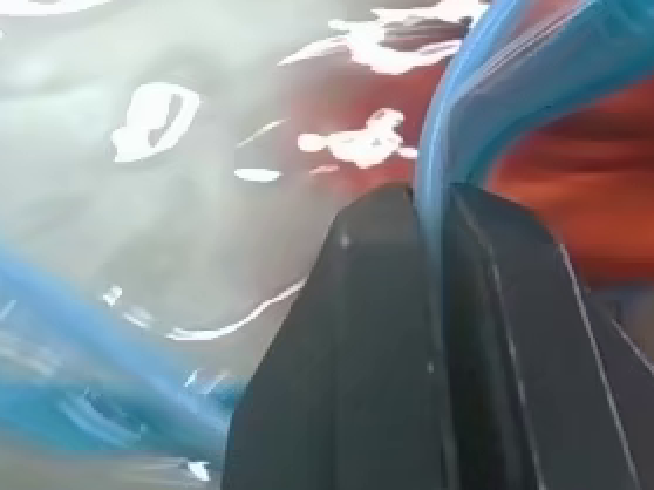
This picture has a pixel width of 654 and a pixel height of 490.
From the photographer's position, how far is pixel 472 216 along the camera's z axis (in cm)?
8.0

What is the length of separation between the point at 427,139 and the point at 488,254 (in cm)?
2.0

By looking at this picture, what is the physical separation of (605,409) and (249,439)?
0.02 meters

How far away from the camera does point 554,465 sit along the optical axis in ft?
0.20

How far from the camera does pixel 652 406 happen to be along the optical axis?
0.212 ft

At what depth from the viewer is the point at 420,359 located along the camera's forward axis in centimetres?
6.6

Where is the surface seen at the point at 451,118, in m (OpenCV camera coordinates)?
(0.013, -0.013, 0.093)

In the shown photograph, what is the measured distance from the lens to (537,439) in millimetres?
61

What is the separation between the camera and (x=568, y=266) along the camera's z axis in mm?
76

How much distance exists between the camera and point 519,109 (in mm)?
93

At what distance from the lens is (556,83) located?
9.2 cm

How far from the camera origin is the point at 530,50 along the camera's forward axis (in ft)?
0.30

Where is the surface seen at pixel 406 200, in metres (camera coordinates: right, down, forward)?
(0.007, -0.004, 0.084)

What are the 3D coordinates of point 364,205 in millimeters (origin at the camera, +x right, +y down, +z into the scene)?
(3, -4, 84)
